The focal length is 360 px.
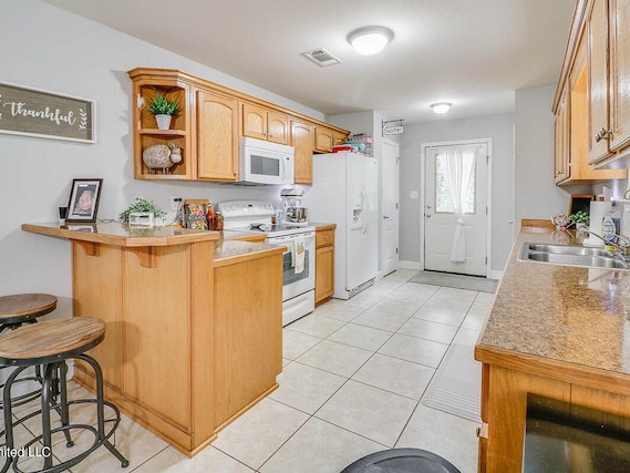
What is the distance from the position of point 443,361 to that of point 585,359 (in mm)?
2103

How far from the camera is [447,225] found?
18.8 feet

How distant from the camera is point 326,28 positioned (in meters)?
2.57

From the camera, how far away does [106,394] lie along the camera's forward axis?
2.12 meters

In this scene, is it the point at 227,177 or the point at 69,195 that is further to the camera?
the point at 227,177

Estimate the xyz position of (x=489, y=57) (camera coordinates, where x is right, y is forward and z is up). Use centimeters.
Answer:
(151, 313, 156)

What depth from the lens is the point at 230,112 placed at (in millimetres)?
3153

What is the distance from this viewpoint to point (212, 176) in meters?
3.01

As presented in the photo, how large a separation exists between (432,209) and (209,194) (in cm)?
379

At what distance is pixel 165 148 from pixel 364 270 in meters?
2.88

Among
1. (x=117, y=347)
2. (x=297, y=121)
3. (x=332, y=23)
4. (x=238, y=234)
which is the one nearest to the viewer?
(x=117, y=347)

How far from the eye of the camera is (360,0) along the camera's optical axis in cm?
223

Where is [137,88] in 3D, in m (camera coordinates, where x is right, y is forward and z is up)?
(-1.34, 2.67, 1.12)

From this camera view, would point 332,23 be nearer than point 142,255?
No

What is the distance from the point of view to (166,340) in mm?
1767

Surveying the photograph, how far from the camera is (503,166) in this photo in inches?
207

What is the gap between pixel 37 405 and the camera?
82.7 inches

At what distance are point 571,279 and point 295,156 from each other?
3.02 m

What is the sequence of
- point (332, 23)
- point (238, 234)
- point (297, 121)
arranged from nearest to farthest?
point (332, 23)
point (238, 234)
point (297, 121)

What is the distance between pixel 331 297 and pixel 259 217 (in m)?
1.33

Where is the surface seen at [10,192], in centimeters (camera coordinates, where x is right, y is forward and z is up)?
(-182, 209, 26)

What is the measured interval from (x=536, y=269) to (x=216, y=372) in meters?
1.64

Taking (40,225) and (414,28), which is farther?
(414,28)
